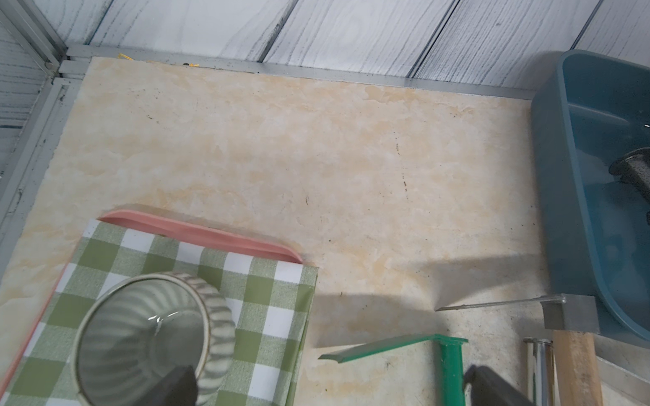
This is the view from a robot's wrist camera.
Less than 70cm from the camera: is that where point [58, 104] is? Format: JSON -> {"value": true}
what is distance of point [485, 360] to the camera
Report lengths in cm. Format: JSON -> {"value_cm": 27.7}
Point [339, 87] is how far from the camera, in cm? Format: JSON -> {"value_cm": 40.1}
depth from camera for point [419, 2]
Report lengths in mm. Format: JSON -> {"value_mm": 367}
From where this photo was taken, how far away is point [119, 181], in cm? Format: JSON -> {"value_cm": 30.4}
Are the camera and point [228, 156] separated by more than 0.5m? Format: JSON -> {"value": false}
